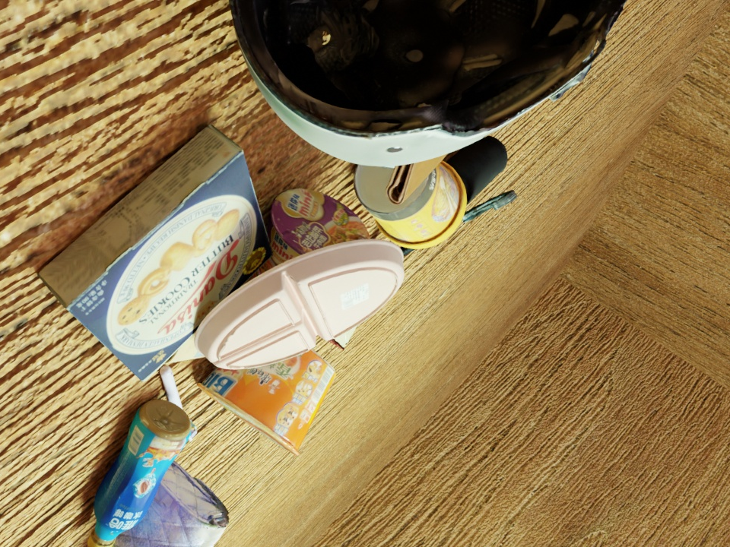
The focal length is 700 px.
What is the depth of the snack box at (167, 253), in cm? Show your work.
Edges: (70, 313), (245, 157)
Real size: about 20.3 cm
Apparent size = sqrt((245 - 70)^2 + (313 - 157)^2) = 234 px
Depth = focal length * real size / apparent size = 700 * 20.3 / 234 = 60.7 cm
